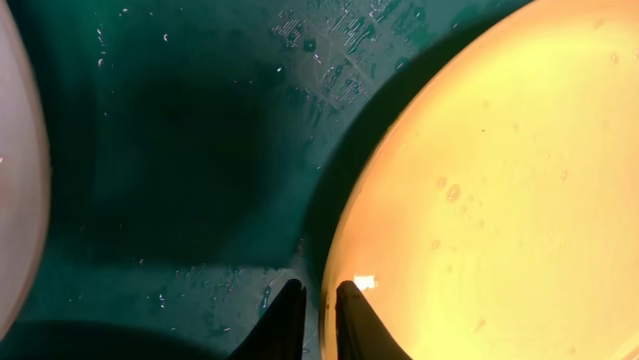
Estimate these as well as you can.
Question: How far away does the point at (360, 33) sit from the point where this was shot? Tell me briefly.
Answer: Somewhere near 9.2cm.

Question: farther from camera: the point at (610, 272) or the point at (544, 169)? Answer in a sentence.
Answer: The farther one is the point at (610, 272).

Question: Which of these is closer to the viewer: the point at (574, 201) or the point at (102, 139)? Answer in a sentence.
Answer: That's the point at (102, 139).

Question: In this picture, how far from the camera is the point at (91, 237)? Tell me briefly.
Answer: Approximately 9.3cm.

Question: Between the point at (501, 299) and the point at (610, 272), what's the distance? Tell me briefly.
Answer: Roughly 5.2cm.

